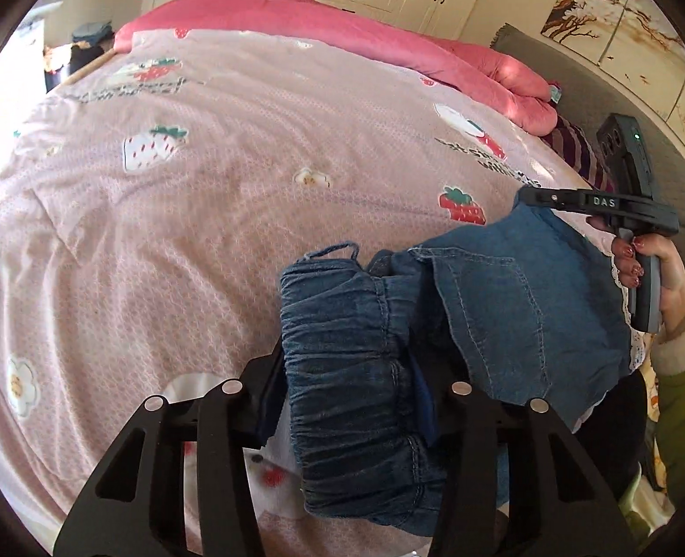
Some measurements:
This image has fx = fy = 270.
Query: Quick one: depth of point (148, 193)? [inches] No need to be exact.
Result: About 6in
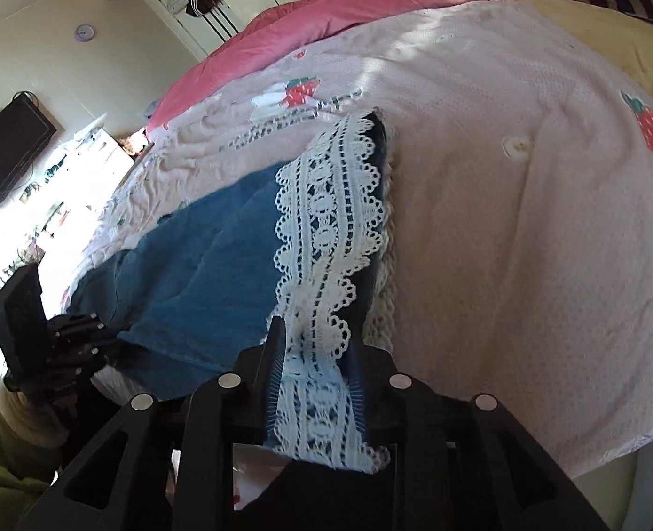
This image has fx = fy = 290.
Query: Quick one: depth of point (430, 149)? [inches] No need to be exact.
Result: About 7in
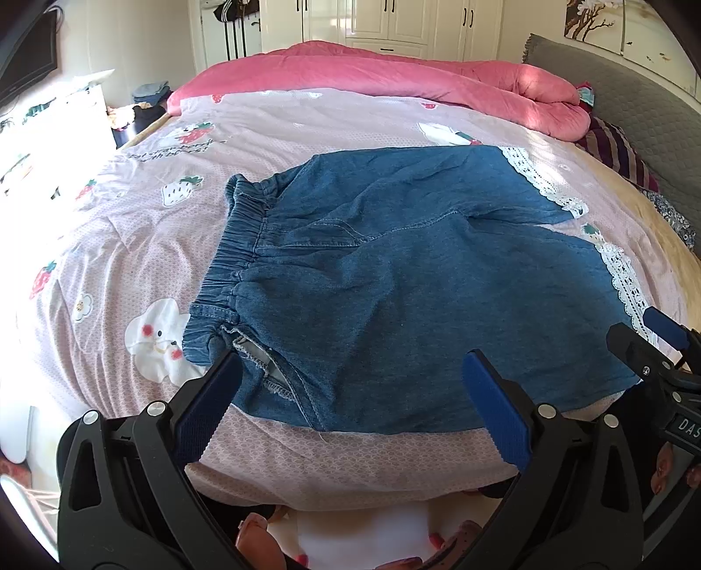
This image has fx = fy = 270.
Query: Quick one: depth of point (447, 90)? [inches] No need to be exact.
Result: About 23in
